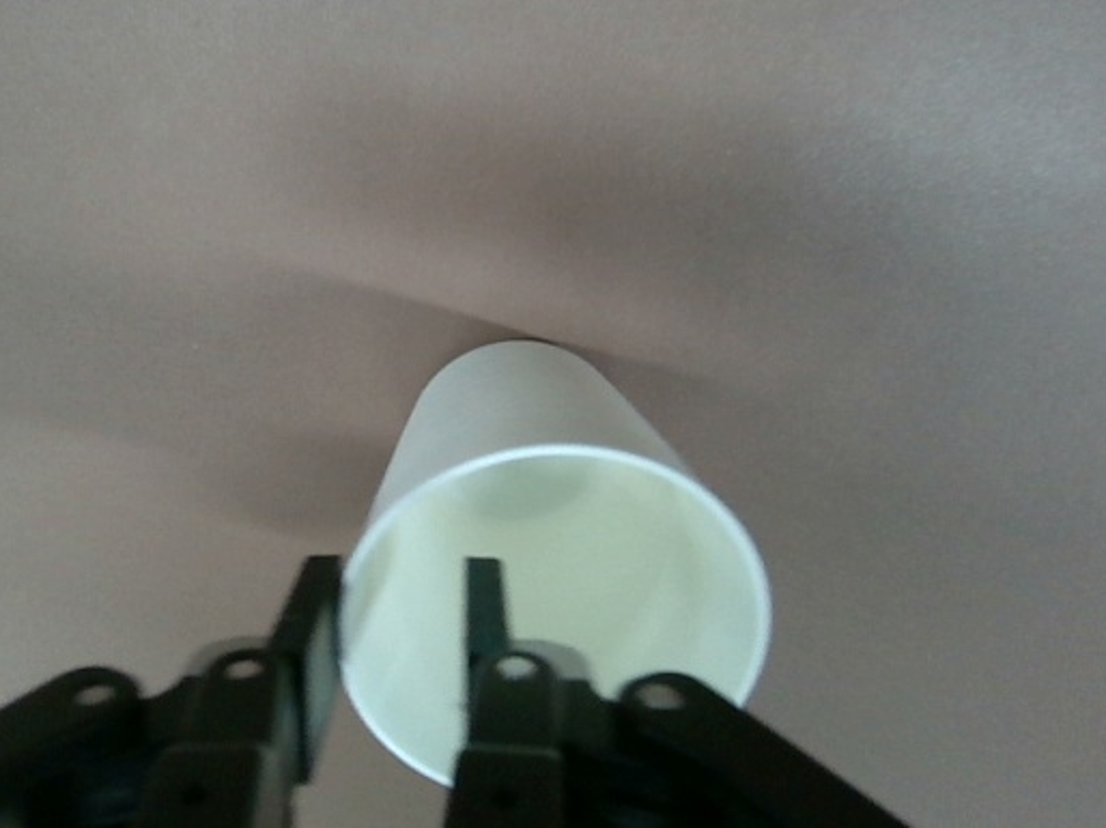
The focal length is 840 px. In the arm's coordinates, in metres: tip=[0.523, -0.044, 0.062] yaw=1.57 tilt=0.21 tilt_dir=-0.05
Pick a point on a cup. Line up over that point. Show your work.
Cup: pixel (556, 530)
Spot straight below the gripper: (403, 605)
Gap right in the picture ≈ 0.037 m
Gap up in the picture ≈ -0.009 m (measured parallel to the ground, though from here the point appears above the landing spot)
Picture right, in the arm's axes = (cos(yaw), sin(yaw)) = (cos(1.57), sin(1.57)) = (0.001, 1.000)
Picture up, in the arm's axes = (-sin(yaw), cos(yaw)) = (-1.000, 0.001)
Move = gap right × picture right + gap up × picture up = 0.037 × (0.001, 1.000) + (-0.009) × (-1.000, 0.001) = (0.009, 0.037) m
Goal = tip + move = (0.523, -0.044) + (0.009, 0.037) = (0.532, -0.007) m
Length of the move = √(0.009² + 0.037²) = 0.038 m
Lined up before the move (within 0.02 m)? 0.038 ≥ 0.02, so no
